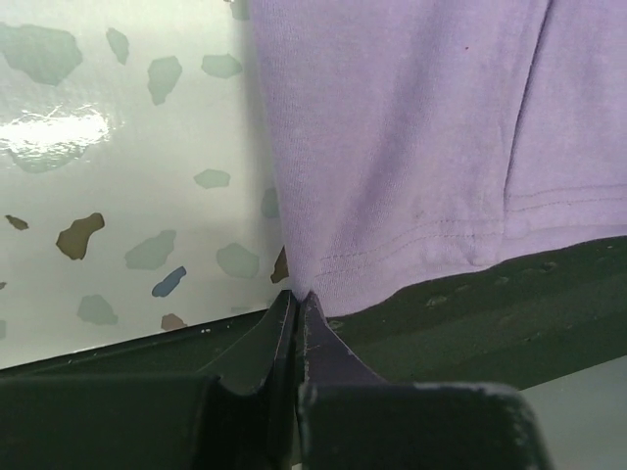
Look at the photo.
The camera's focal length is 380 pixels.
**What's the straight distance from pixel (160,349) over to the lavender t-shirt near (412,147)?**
~12.7 cm

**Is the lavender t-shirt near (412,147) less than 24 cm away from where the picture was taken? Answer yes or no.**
yes

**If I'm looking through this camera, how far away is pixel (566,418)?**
~29.9 cm

